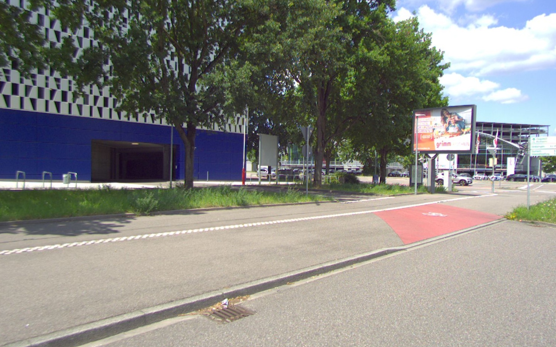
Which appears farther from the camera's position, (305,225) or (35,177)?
(35,177)

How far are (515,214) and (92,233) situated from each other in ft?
45.9

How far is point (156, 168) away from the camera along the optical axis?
49.0 meters

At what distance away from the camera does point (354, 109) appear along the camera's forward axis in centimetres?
2639

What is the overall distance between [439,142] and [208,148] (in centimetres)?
2002

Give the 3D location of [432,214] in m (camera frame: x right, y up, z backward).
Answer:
(5.51, -1.41, -13.38)

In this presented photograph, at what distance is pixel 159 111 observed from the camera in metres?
16.3

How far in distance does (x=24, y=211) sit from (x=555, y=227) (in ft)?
47.2

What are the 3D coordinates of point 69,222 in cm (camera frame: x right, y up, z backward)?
(-484, -109, -846)

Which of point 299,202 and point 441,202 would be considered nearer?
point 299,202

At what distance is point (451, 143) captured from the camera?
2322cm

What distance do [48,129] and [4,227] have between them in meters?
19.7

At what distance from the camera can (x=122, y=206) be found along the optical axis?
33.0 ft

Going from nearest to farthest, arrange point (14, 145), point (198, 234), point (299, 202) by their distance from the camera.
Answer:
1. point (198, 234)
2. point (299, 202)
3. point (14, 145)

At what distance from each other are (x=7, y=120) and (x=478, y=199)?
90.3 ft

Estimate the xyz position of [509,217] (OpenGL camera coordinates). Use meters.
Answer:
(8.50, -1.55, -13.87)

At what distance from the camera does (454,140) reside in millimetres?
23108

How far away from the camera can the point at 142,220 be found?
30.2 feet

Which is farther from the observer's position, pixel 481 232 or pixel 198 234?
pixel 481 232

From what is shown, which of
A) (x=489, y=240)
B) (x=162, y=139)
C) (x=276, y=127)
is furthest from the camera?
(x=276, y=127)

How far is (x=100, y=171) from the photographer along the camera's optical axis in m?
35.3

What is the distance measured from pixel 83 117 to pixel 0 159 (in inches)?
227

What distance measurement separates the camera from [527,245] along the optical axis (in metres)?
8.37
